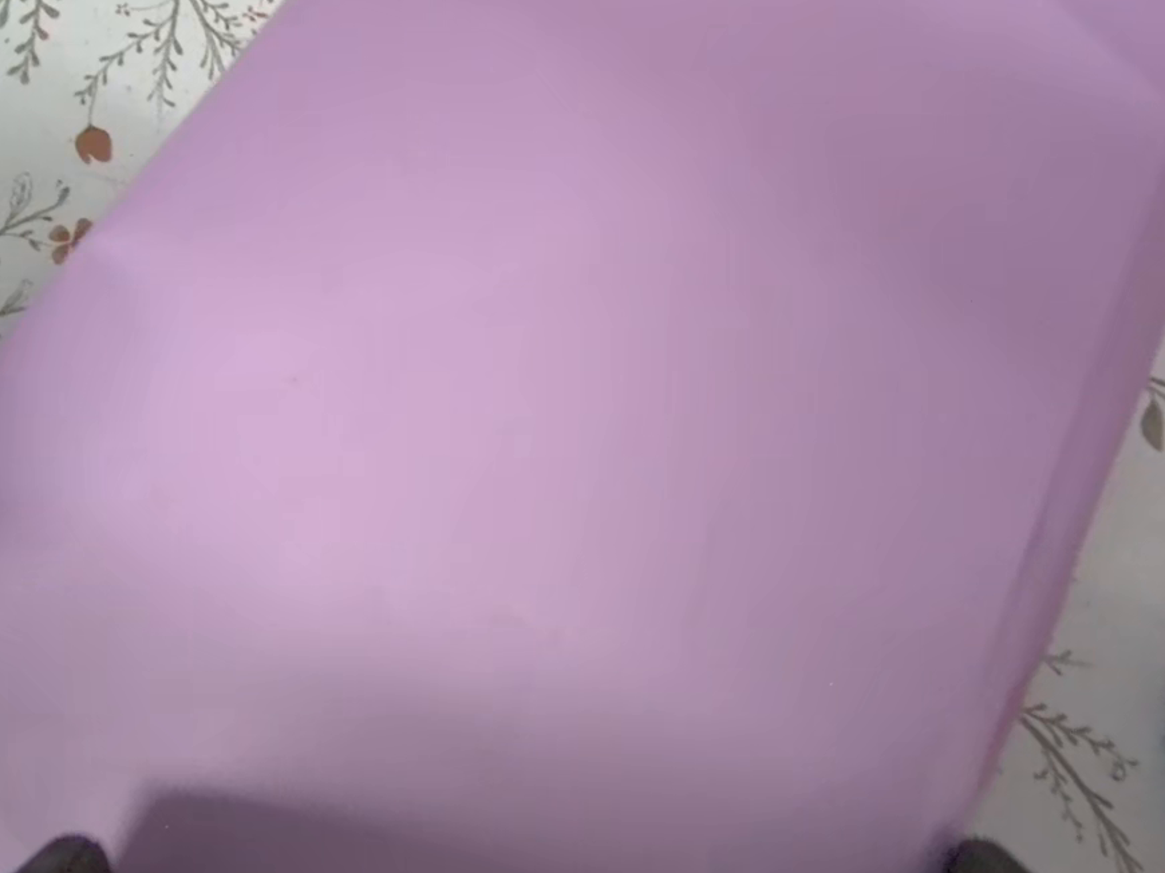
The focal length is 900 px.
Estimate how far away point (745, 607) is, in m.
0.10
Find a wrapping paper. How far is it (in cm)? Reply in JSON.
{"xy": [469, 556], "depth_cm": 10.5}
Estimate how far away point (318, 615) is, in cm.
10.4
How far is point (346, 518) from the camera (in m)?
0.11
